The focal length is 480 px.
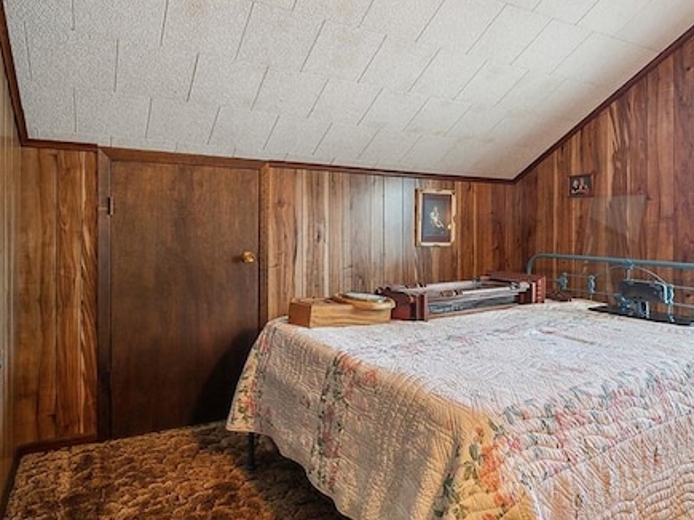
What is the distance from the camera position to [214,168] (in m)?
2.68

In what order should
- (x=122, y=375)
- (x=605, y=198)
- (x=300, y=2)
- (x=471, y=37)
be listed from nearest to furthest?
(x=300, y=2) → (x=471, y=37) → (x=122, y=375) → (x=605, y=198)

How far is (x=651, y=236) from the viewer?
2823 mm

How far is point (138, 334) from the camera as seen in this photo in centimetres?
259

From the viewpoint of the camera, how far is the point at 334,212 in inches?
118

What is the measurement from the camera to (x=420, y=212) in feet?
10.7

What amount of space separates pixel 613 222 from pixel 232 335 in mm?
2450

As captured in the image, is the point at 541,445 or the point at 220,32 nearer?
the point at 541,445

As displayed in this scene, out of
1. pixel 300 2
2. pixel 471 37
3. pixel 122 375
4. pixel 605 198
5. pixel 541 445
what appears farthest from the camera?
pixel 605 198

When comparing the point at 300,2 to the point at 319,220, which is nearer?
the point at 300,2

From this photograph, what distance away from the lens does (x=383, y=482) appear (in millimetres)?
1350

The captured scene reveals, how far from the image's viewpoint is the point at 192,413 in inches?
108

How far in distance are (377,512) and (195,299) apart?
1.71 metres

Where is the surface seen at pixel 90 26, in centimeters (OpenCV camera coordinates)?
(-95, -86, 175)

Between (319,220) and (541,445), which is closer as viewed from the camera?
(541,445)

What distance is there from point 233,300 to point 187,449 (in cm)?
80

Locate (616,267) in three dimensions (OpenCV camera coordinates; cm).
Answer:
(172, 4, 304)

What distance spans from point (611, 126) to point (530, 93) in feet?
2.30

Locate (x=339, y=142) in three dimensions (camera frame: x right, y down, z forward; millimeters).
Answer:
(-45, -676, 2735)

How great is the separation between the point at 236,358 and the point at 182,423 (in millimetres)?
449

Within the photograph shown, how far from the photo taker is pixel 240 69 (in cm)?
209

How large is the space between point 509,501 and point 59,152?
2434mm

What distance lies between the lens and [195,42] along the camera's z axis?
1.91 meters
